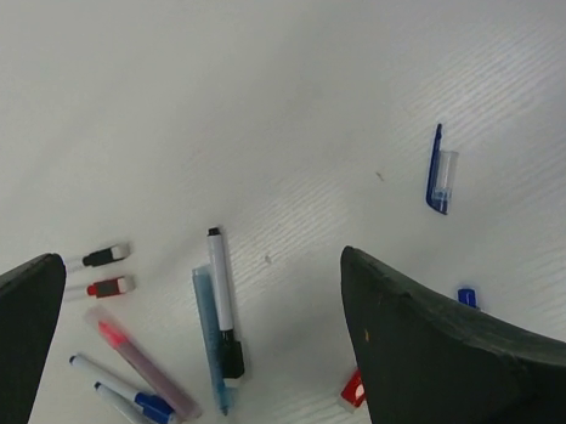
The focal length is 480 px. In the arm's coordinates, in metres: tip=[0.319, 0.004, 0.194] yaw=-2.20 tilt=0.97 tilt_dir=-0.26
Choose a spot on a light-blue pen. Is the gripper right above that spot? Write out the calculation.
Light-blue pen: pixel (203, 281)
Spot straight below the gripper: (336, 230)
Error right in the image ≈ -0.092 m
Error up in the image ≈ -0.037 m
Image right, in the arm's axes = (cos(yaw), sin(yaw)) = (cos(-2.20), sin(-2.20)) = (-0.589, -0.808)
Image up, in the arm's axes = (-sin(yaw), cos(yaw)) = (0.808, -0.589)
Move = error right × image right + error up × image up = -0.092 × (-0.589, -0.808) + (-0.037) × (0.808, -0.589) = (0.024, 0.096) m
Goal = tip + move = (0.319, 0.004) + (0.024, 0.096) = (0.343, 0.100) m
Distance to move = √(0.024² + 0.096²) = 0.099 m
Lined up (within 0.02 m)? 0.099 ≥ 0.02, so no
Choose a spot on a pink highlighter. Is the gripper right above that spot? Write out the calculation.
Pink highlighter: pixel (100, 318)
Spot straight below the gripper: (336, 230)
Error right in the image ≈ -0.190 m
Error up in the image ≈ -0.074 m
Image right, in the arm's axes = (cos(yaw), sin(yaw)) = (cos(-2.20), sin(-2.20)) = (-0.589, -0.808)
Image up, in the arm's axes = (-sin(yaw), cos(yaw)) = (0.808, -0.589)
Move = error right × image right + error up × image up = -0.190 × (-0.589, -0.808) + (-0.074) × (0.808, -0.589) = (0.052, 0.197) m
Goal = tip + move = (0.319, 0.004) + (0.052, 0.197) = (0.371, 0.201) m
Distance to move = √(0.052² + 0.197²) = 0.204 m
Lined up (within 0.02 m)? 0.204 ≥ 0.02, so no
